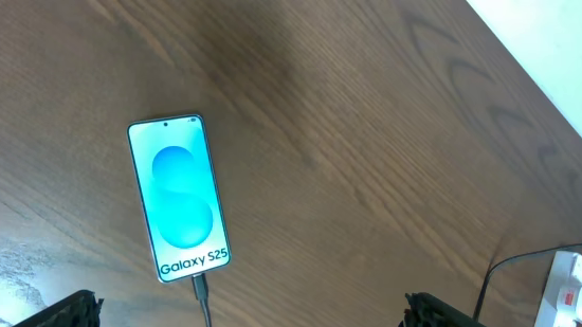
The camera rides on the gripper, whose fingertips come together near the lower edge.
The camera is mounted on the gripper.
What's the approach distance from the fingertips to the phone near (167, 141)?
Approximately 22.6 centimetres.
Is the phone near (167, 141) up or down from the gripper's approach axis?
It's down in the gripper's frame.
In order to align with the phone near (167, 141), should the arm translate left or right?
Left, judging by the image.
